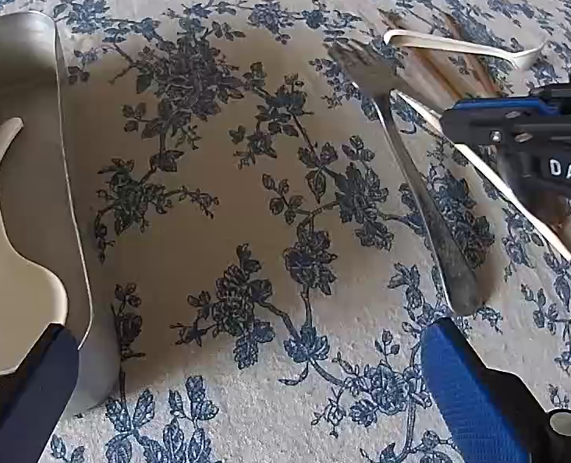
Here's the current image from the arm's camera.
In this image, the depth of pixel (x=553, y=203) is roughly 26.2 centimetres.
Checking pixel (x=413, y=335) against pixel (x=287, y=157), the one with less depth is pixel (x=413, y=335).
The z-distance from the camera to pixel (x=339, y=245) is 23.0 centimetres.
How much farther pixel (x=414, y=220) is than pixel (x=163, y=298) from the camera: 3.8 centimetres.
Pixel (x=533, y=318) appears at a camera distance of 22.0 centimetres.
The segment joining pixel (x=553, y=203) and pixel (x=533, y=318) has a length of 8.2 centimetres.
